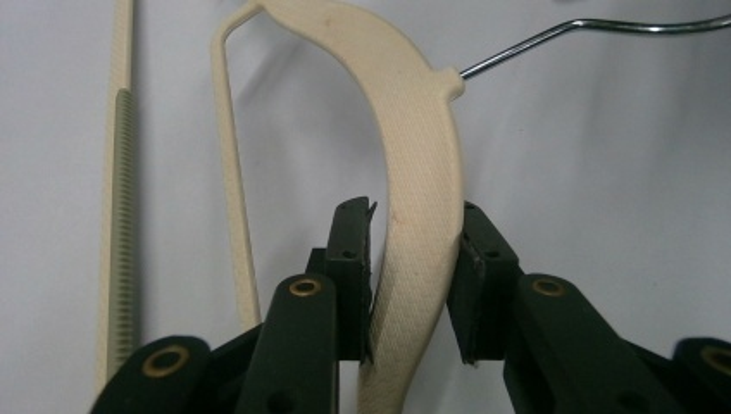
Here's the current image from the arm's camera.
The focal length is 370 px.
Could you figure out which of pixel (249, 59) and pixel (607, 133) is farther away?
pixel (249, 59)

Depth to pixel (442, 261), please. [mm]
79 mm.

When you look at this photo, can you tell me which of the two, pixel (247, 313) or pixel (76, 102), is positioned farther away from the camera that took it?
I'd go with pixel (76, 102).

